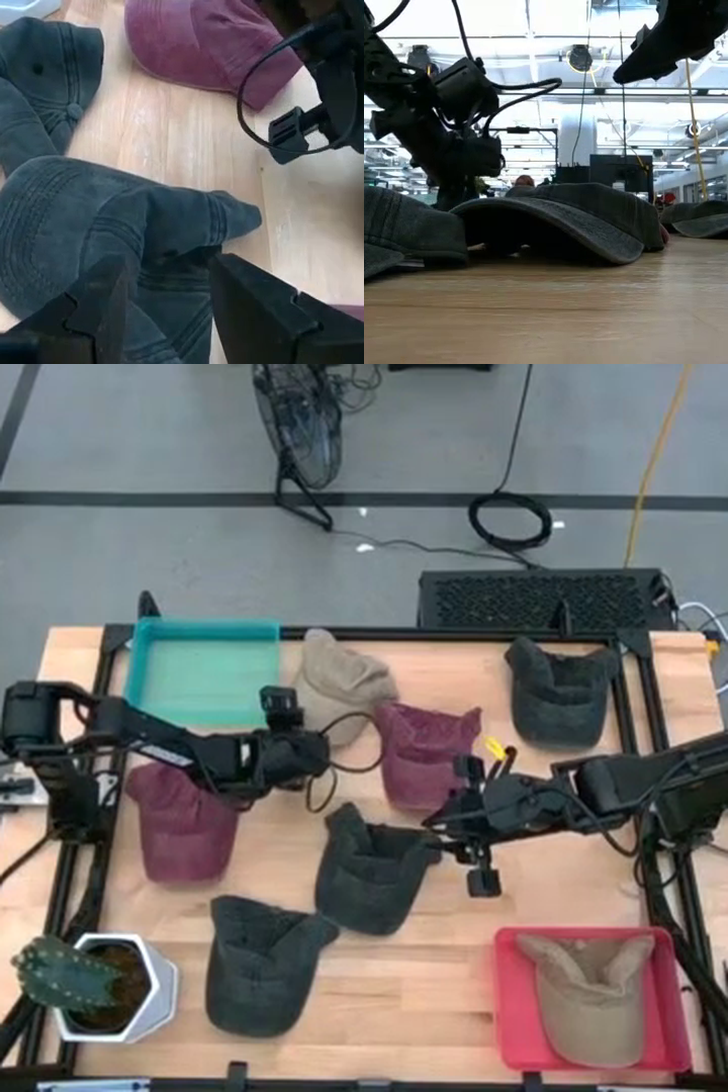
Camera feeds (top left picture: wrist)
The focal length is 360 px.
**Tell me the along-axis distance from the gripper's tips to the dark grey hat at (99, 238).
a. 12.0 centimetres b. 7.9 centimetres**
a

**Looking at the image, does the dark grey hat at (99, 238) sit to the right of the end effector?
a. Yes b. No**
b

